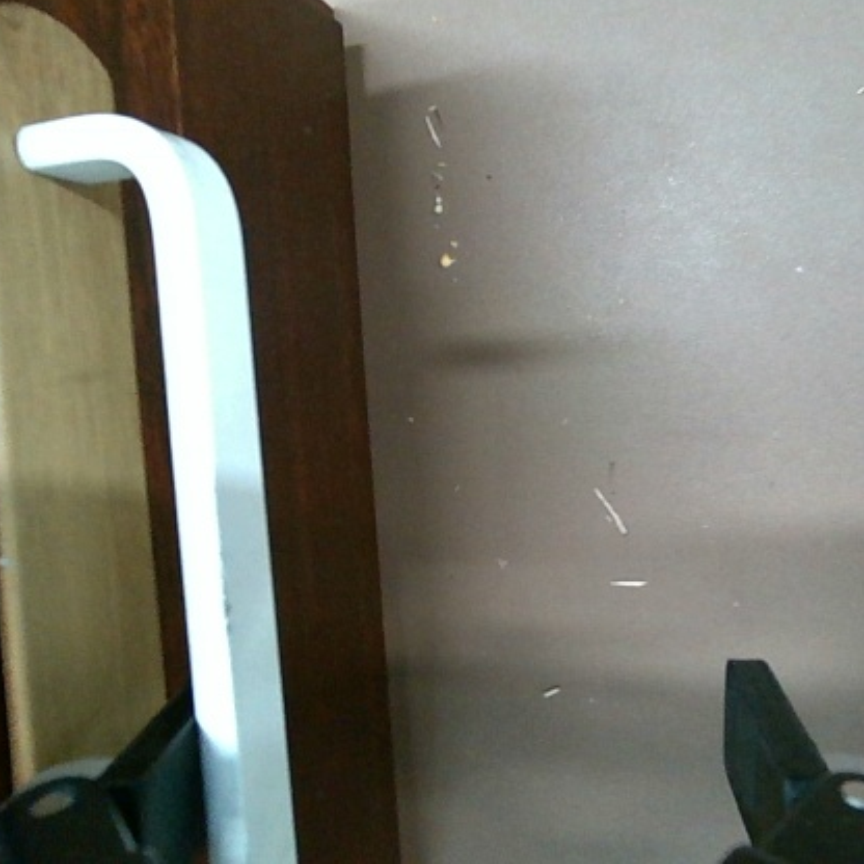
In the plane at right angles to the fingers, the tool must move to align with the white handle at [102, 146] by 2.5 inches to the left and 4.1 inches up.
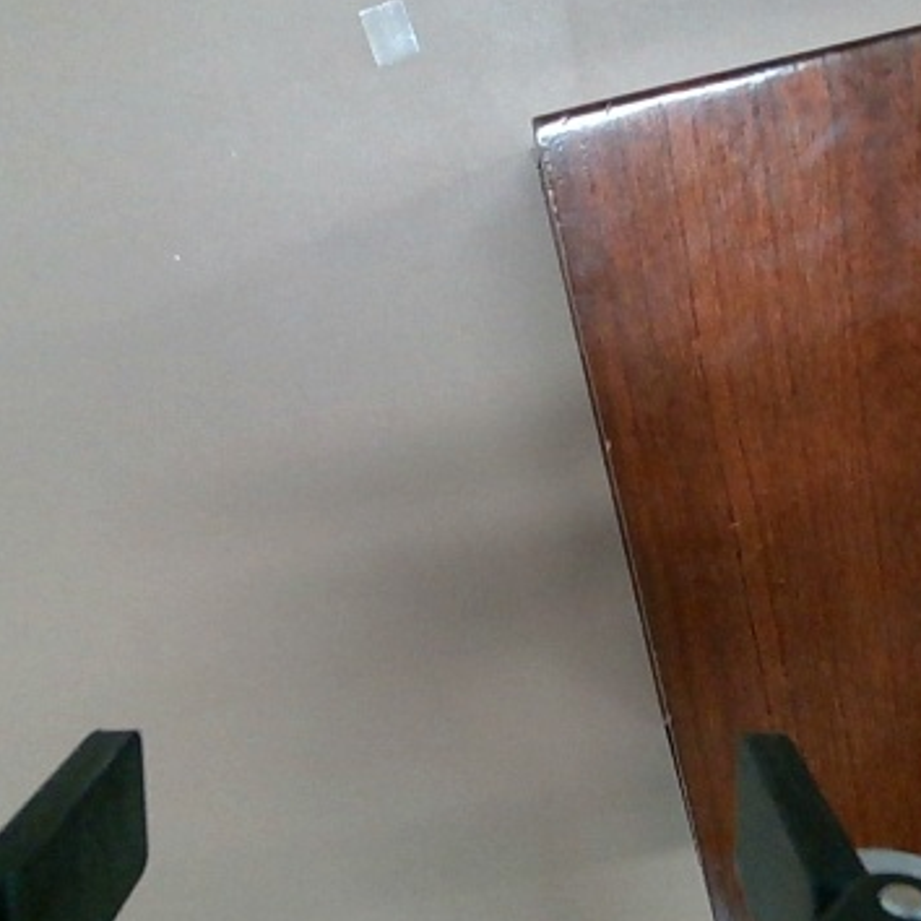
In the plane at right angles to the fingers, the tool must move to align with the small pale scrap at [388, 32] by 2.0 inches to the left and 8.2 inches up.
